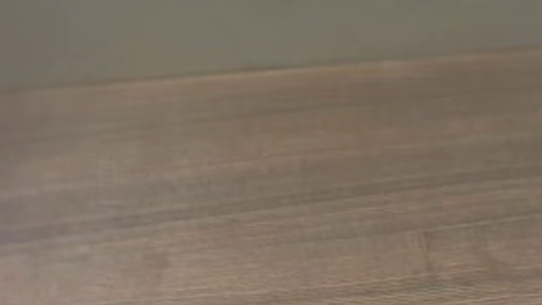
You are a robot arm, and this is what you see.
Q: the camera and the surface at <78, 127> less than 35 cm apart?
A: no
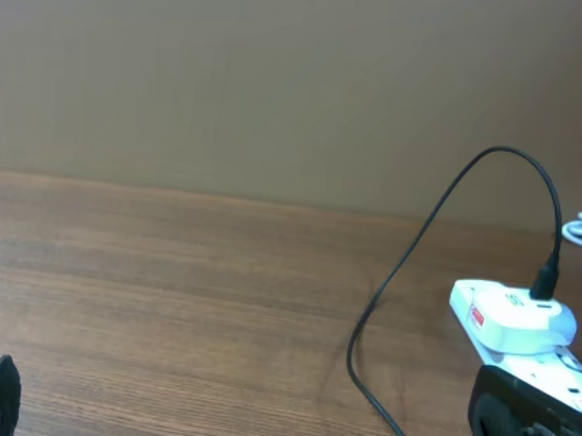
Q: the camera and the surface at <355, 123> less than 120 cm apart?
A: yes
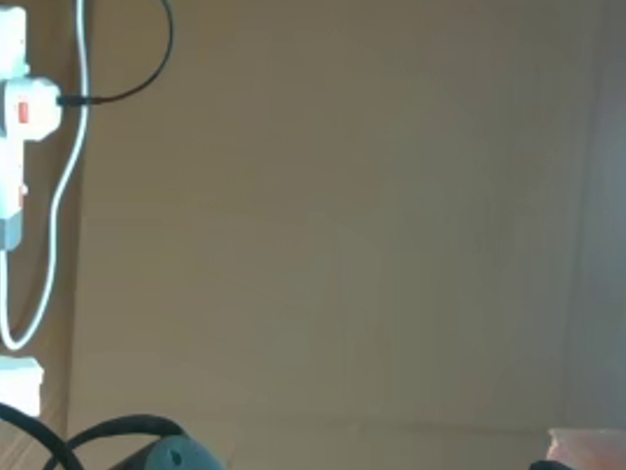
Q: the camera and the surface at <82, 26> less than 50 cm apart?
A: no
